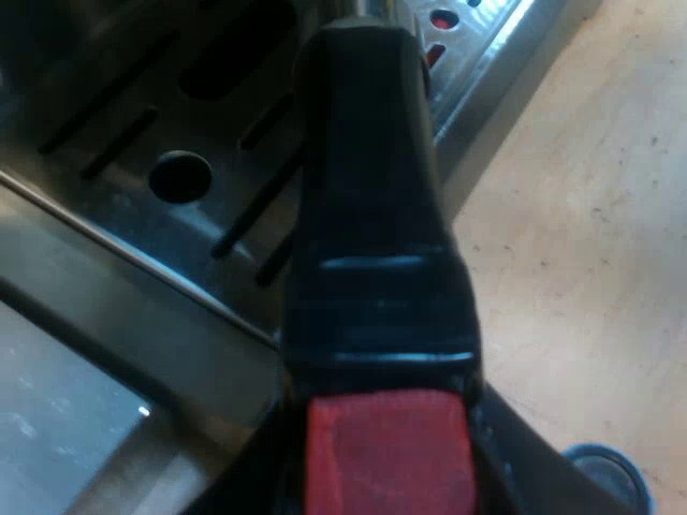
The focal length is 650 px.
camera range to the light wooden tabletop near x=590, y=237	10.7 in
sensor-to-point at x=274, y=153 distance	8.2 in
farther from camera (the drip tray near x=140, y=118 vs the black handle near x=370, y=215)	The drip tray
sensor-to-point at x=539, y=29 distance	9.9 in
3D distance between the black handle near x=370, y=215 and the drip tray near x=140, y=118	5.5 in
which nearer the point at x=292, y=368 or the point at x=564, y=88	The point at x=292, y=368
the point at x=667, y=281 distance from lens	10.4 in
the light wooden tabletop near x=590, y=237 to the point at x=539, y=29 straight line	3.4 in
